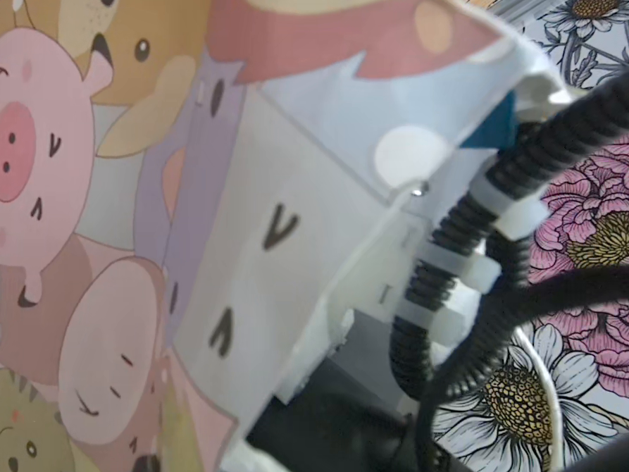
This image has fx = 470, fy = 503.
**What's the distance from my viewpoint to point x=127, y=170, in metres? Format: JSON**
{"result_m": 0.099}

**Distance of point x=189, y=36 from the lens, in metres? Format: JSON**
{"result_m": 0.090}

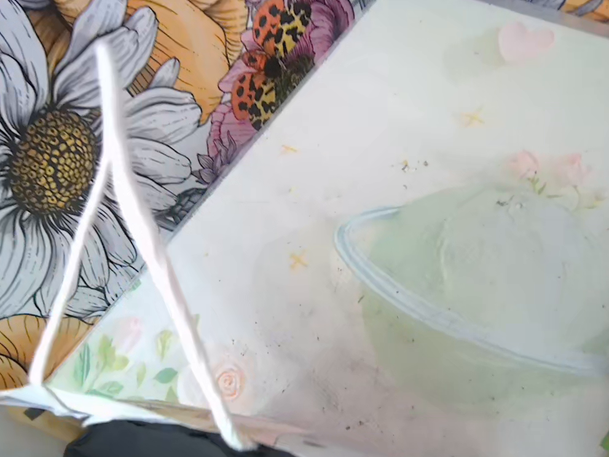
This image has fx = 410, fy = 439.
**What's the distance from my viewpoint to point x=197, y=158, in metres? Format: JSON**
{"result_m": 0.517}

**Distance of point x=584, y=138 from the lens, in metres? Format: JSON**
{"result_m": 0.372}

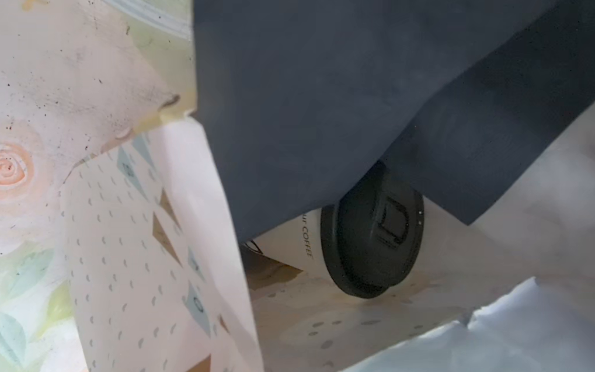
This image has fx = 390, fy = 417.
**What's the distance from my viewpoint to point x=64, y=300, in metres? Format: JSON**
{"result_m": 0.265}

**Distance of point x=79, y=136 from the lens, in metres? Format: JSON**
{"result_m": 0.287}

